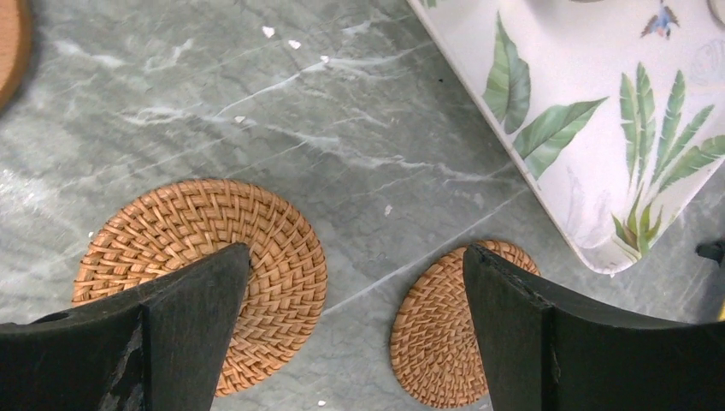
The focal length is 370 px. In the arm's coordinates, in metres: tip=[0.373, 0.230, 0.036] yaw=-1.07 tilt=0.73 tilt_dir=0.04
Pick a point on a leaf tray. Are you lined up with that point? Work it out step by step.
Leaf tray: pixel (590, 128)
Where the gripper would land if lowered vertically: (335, 231)
Offset right in the image ≈ 0.153 m
Offset up in the image ≈ 0.046 m
Image right, in the arm's axes = (cos(yaw), sin(yaw)) = (cos(-1.07), sin(-1.07)) = (0.480, -0.877)
Image up, in the arm's axes = (-sin(yaw), cos(yaw)) = (0.877, 0.480)
Move = offset right × image right + offset up × image up = 0.153 × (0.480, -0.877) + 0.046 × (0.877, 0.480) = (0.114, -0.112) m
Goal = tip + move = (0.373, 0.230) + (0.114, -0.112) = (0.487, 0.118) m
Distance to move = √(0.114² + (-0.112)²) = 0.160 m
Lined up (within 0.02 m)? 0.160 ≥ 0.02, so no
